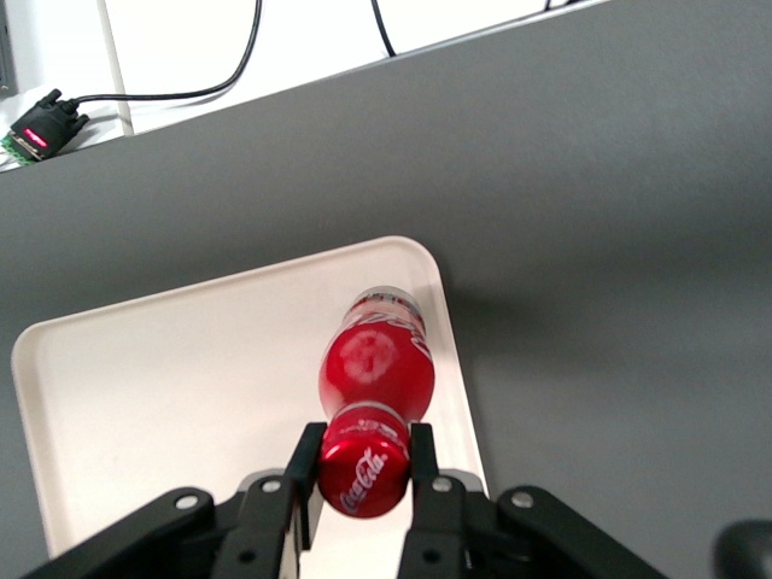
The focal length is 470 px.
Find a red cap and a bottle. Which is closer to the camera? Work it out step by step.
Red cap: pixel (366, 457), depth ≈ 12.4 cm
Bottle: pixel (376, 374), depth ≈ 17.2 cm
Comparison: 12.4 < 17.2
Closer: red cap
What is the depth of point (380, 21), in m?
0.350
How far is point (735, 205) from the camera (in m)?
0.308
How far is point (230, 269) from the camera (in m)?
0.360
